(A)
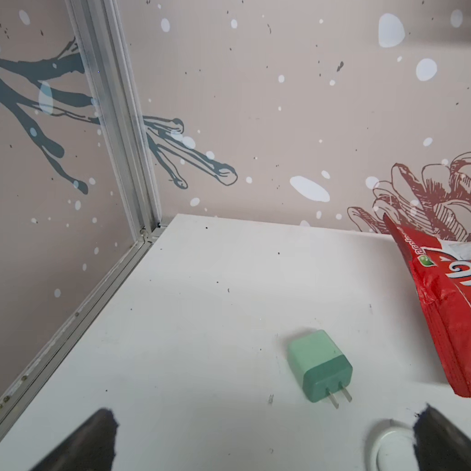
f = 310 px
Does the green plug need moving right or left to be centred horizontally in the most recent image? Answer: left
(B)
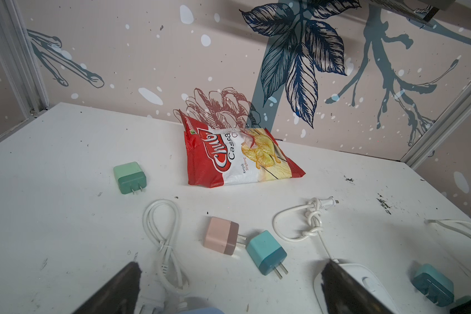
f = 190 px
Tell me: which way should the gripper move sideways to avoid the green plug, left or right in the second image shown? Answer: right
